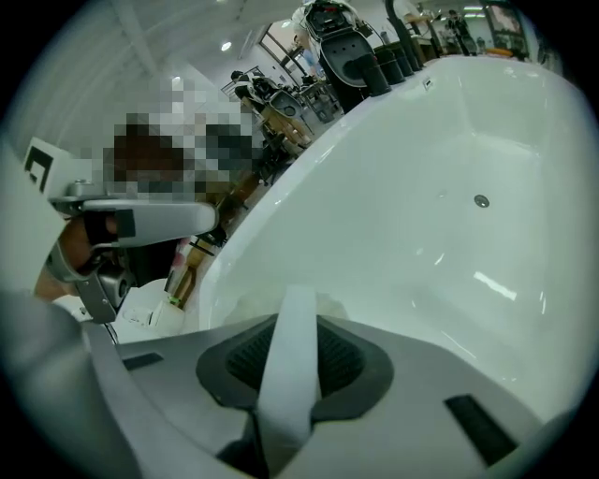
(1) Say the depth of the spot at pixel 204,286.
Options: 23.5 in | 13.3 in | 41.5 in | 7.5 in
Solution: 7.5 in
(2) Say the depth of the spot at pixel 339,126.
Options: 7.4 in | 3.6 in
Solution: 7.4 in
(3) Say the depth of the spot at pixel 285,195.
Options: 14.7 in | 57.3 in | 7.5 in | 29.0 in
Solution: 7.5 in
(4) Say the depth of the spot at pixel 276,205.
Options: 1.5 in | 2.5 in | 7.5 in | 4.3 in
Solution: 7.5 in
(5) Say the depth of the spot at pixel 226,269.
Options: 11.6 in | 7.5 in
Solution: 7.5 in
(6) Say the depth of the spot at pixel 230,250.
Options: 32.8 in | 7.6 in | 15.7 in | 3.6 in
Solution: 7.6 in
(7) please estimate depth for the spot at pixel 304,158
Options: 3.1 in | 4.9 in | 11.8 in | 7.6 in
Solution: 7.6 in
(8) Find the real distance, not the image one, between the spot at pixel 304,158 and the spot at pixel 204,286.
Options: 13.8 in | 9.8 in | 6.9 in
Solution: 9.8 in
